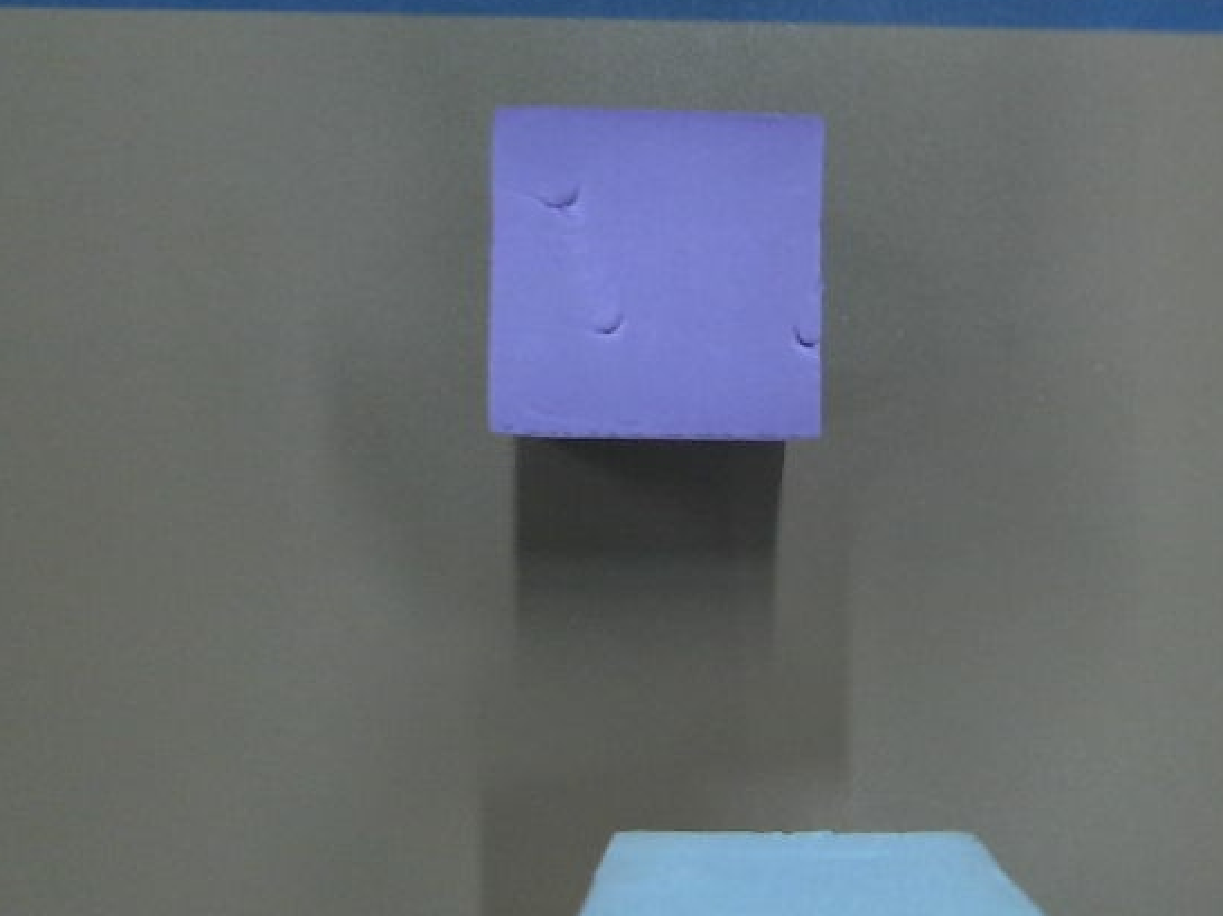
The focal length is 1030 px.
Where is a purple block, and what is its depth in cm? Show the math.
Location: (652, 231)
Edge pixels: (490, 271), (817, 276)
Apparent size = √((817 - 490)² + (276 - 271)²) = 327 px
True size ≈ 6.1 cm
Depth = focal length · true size / apparent size = 1030 · 6.1 / 327 = 19.2 cm
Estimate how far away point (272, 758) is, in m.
0.253
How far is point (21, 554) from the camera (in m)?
0.250
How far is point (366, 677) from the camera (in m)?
0.254
